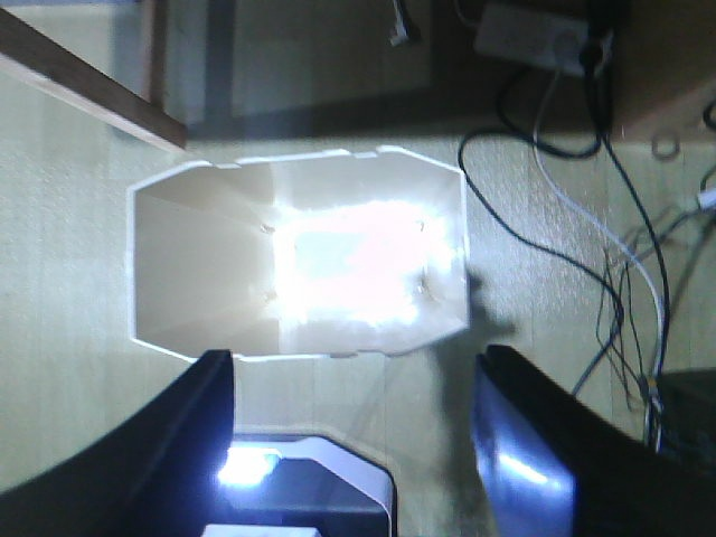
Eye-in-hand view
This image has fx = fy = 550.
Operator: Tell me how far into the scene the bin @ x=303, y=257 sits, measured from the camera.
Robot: It's 94.2 centimetres away.
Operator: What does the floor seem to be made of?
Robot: It looks like wood or a wood-effect covering laid in planks.
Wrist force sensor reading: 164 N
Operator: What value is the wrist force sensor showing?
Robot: It reads 164 N.
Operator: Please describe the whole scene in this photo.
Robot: The camera looks down at a wood-look floor where a pale, open container with a brightly lit bottom sits in the middle. Dark and pale cables trail across the floor on the right, and brown beams or furniture parts show along the top. Dark gripper fingers and a shiny dark object appear at the bottom edge.
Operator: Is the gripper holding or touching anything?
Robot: The gripper's fingers are spread apart and don't seem to be holding anything.
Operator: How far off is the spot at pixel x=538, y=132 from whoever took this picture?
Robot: It's 93.7 centimetres away.
